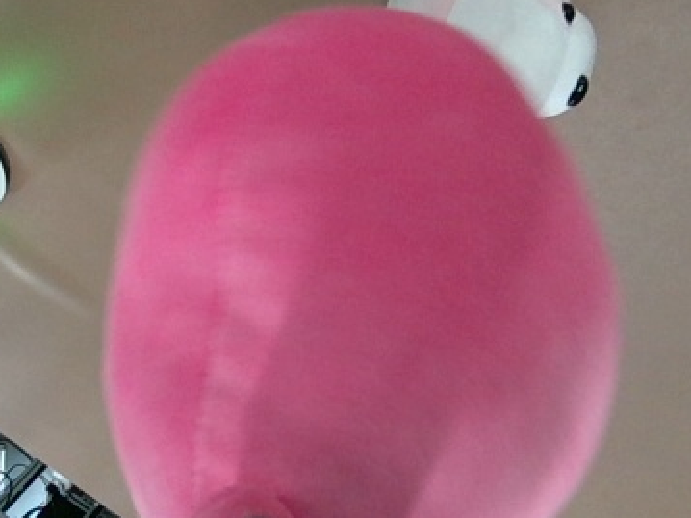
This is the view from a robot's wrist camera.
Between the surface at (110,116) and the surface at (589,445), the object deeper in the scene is the surface at (110,116).
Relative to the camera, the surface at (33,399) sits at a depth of 122.8 cm.
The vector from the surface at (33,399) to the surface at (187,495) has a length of 119.7 cm.
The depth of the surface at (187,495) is 15.9 cm.
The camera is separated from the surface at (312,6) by 57.7 cm.
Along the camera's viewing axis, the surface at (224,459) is 15.9 cm out.
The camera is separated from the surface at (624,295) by 61.5 cm.
